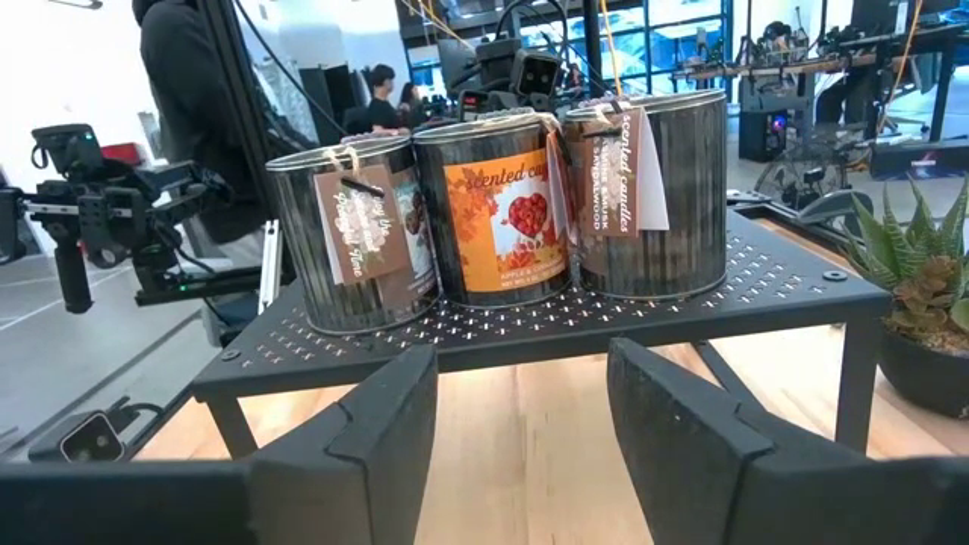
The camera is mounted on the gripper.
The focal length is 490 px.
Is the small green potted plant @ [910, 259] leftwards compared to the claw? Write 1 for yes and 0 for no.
0
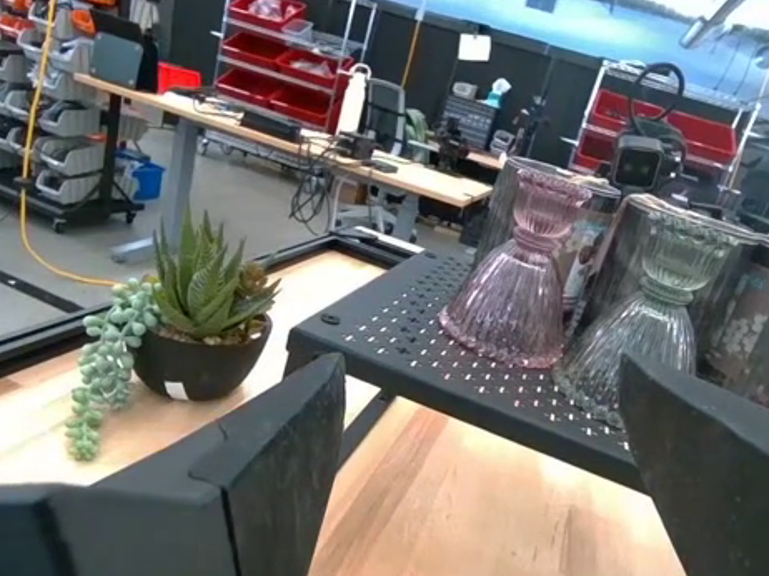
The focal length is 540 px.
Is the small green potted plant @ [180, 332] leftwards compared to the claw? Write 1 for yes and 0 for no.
1
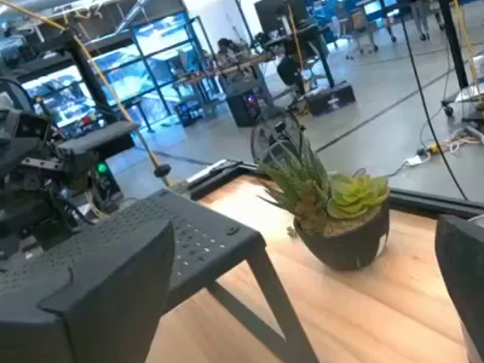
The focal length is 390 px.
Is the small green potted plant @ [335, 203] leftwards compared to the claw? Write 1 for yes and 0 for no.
0
